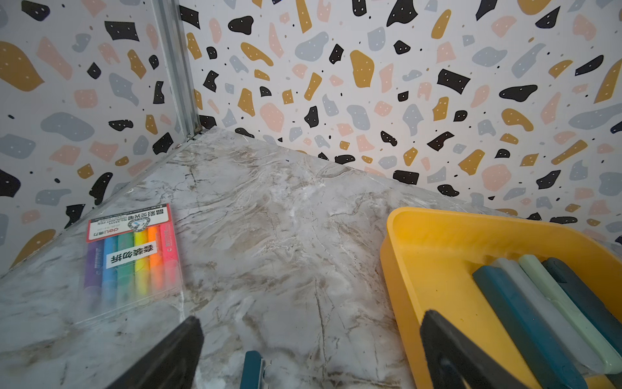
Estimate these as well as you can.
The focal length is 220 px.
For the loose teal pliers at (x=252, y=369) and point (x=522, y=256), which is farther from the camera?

point (x=522, y=256)

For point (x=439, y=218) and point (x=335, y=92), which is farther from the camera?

point (x=335, y=92)

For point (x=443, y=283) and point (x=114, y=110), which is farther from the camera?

point (x=114, y=110)

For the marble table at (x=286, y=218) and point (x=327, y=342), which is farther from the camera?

marble table at (x=286, y=218)

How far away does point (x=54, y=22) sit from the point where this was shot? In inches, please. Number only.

10.6

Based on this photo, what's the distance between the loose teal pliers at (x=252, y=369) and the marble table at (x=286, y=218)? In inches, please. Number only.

7.7

